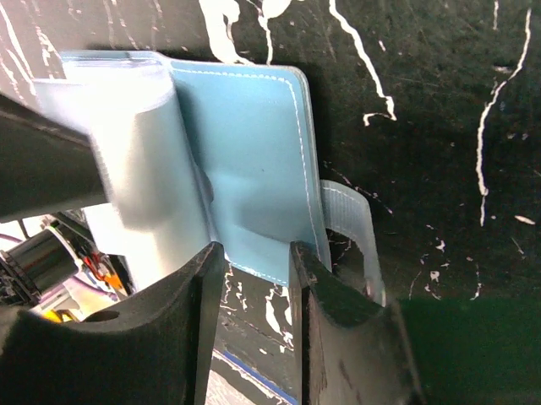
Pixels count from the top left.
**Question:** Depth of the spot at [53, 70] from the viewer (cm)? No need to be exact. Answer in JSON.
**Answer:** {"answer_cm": 23}

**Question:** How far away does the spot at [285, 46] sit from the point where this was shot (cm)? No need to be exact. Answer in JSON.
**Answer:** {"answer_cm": 11}

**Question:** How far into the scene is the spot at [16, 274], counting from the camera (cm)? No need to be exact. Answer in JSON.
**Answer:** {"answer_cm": 37}

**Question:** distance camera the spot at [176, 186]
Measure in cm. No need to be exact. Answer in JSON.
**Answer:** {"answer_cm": 15}

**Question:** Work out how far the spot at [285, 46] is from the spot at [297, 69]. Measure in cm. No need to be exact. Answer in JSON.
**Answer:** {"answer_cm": 1}

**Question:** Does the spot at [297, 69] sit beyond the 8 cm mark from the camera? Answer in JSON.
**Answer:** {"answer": true}

